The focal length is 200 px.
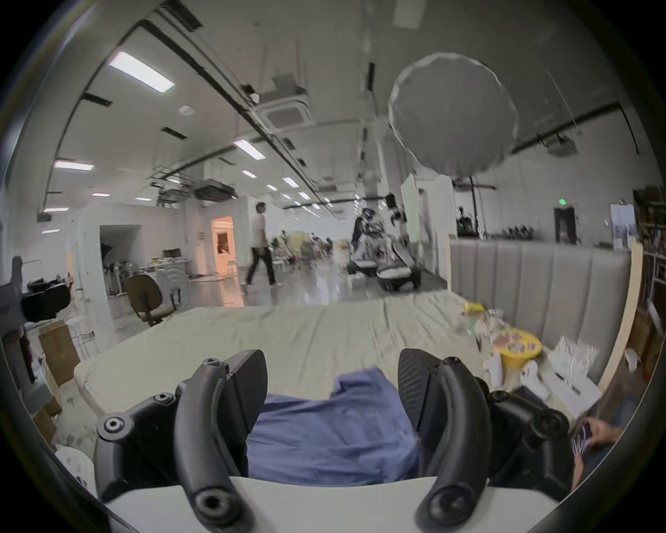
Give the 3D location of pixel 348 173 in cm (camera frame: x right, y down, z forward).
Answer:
(69.7, -427.1, 840.6)

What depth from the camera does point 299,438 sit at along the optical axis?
12.65 inches

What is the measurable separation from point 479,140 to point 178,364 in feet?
6.383

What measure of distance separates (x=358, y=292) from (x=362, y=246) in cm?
142.8

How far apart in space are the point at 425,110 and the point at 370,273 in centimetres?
354.8

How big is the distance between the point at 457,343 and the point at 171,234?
8981mm

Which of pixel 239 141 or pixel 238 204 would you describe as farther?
pixel 238 204

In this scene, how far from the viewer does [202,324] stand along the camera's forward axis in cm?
99.3

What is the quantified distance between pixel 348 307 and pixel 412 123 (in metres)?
1.250

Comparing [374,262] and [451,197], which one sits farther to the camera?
[374,262]

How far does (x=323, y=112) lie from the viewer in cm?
527.3

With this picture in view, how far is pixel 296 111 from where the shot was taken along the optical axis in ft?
9.227

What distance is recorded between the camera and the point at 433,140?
1.002 m

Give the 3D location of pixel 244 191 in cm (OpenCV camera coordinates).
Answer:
(-376.5, -321.3, 745.0)

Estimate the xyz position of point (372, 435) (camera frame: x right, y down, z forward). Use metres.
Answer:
(0.083, 0.360, 0.313)

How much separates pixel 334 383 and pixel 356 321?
1.510 ft

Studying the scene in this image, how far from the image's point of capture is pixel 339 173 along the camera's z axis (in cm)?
832.3

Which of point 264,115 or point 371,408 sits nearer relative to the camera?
point 371,408

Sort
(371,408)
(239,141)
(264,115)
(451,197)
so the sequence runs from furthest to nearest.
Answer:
(239,141) → (264,115) → (451,197) → (371,408)

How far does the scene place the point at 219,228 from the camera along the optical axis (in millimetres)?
7075

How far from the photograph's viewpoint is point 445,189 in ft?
8.519

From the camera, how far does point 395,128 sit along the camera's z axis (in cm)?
104.8

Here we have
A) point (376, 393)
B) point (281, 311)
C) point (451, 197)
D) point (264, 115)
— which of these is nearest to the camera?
point (376, 393)
